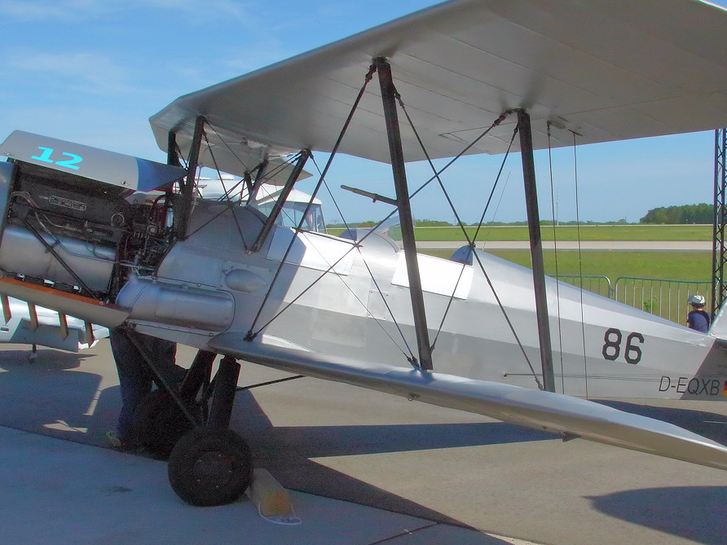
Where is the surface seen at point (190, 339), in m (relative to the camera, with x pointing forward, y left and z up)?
(5.15, 1.17, -0.45)

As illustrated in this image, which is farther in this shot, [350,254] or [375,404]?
[375,404]

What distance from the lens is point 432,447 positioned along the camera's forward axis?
619 centimetres

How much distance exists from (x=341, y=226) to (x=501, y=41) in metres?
3.18

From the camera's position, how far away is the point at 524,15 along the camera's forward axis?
3.42m

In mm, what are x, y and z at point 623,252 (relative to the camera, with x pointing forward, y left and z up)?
(36514, -12884, 1011)

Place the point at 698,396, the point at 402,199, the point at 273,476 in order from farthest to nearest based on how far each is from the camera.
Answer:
1. the point at 698,396
2. the point at 273,476
3. the point at 402,199

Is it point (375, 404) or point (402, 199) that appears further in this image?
point (375, 404)

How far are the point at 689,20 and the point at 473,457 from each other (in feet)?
12.3

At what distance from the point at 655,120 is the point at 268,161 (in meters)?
3.42

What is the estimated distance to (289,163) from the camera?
6537 mm

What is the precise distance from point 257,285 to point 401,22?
2290 millimetres

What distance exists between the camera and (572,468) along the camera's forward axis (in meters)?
5.54

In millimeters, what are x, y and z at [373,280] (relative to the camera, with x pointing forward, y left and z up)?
(5613, -78, -62)

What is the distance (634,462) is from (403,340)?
2.07 m

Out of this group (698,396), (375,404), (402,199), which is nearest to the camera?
(402,199)

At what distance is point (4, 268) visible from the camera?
5094mm

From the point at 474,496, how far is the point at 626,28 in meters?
3.02

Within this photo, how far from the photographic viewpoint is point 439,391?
12.6 feet

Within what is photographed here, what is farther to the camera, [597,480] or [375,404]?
[375,404]

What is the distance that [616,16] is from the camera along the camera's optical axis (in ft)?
10.8

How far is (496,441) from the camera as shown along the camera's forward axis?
6.38m

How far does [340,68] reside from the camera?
4518 millimetres
